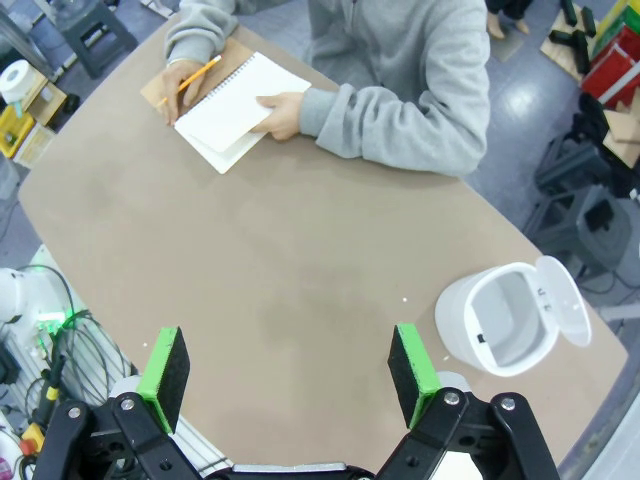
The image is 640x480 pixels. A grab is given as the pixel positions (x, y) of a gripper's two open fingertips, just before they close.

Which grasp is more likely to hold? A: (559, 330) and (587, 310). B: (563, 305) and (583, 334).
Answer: A

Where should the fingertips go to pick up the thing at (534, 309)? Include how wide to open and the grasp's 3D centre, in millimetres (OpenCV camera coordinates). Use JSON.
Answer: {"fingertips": [[454, 273], [481, 304]], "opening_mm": 54, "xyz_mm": [188, 52, 435]}

